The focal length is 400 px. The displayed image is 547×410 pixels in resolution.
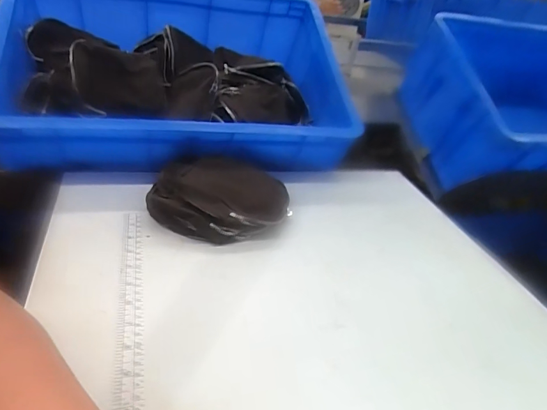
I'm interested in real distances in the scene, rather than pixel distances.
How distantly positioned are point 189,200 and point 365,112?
689 millimetres

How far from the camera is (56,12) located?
2.260ft

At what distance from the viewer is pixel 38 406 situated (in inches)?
8.17

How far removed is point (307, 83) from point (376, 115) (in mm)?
312

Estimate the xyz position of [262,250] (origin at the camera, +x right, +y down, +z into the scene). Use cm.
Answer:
(-1.2, 5.3, 47.2)

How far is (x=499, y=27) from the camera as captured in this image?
1034mm

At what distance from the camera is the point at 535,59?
1.11 m

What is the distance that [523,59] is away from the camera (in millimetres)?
1099

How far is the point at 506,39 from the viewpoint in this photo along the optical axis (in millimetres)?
1056

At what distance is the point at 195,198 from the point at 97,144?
0.605 feet

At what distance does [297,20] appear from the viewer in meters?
0.83

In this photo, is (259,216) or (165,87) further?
(165,87)

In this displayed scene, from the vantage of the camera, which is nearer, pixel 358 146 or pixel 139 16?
pixel 139 16

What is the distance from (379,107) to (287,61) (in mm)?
309

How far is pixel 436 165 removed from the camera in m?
0.89

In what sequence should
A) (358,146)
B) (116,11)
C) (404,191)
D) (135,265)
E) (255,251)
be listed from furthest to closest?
(358,146)
(116,11)
(404,191)
(255,251)
(135,265)

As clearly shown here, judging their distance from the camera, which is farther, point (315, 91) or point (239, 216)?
point (315, 91)

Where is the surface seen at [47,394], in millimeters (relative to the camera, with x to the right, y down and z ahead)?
(-121, 102, 217)

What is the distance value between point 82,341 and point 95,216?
184 mm

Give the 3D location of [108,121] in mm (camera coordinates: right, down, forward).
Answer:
(-209, -106, 513)

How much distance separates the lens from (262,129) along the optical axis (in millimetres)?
582

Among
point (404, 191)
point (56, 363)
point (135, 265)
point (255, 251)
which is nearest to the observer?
point (56, 363)

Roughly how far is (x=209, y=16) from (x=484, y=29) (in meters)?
0.71
